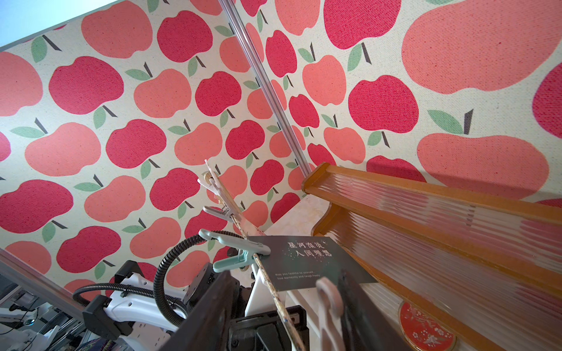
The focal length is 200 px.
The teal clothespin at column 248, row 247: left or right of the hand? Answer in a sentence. To reach the teal clothespin at column 248, row 247, the hand has to go left.
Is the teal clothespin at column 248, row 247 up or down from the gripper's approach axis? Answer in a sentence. In the gripper's frame, pointing straight at the teal clothespin at column 248, row 247 requires the gripper to move down.
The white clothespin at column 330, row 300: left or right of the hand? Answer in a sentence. To reach the white clothespin at column 330, row 300, the hand has to go right.
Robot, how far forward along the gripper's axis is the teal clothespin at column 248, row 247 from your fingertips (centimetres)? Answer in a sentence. The teal clothespin at column 248, row 247 lies ahead of the gripper tips, along the gripper axis, by 7.8 centimetres.
